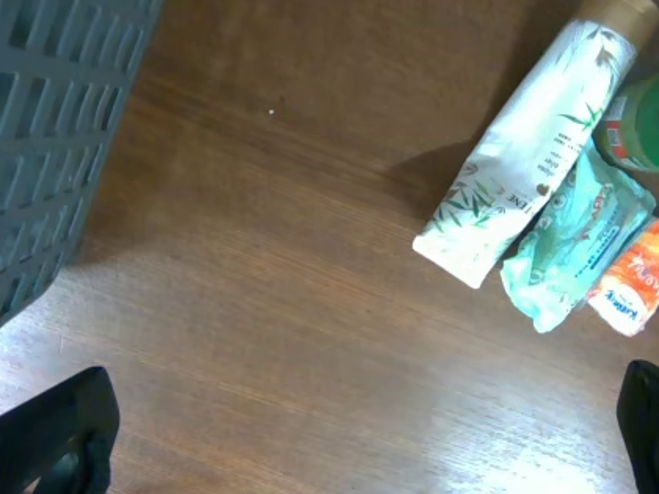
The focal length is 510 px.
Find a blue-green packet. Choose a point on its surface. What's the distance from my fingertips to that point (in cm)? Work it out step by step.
Where the fingertips would meet: pixel (366, 393), depth ≈ 9.5 cm
Blue-green packet: pixel (598, 210), depth ≈ 32.9 cm
Ahead = object depth − fingertip depth = 32.9 − 9.5 = 23.4 cm
Right of the fingertips ≈ 14.8 cm
Down from the fingertips ≈ -3.5 cm
Total distance = √(ahead² + right² + down²) = √(23.4² + 14.8² + (-3.5)²) = 27.9 cm
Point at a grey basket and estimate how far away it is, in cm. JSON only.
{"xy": [13, 10], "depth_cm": 17.2}
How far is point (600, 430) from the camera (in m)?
0.40
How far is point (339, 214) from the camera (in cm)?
36.6
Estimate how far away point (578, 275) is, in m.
0.33
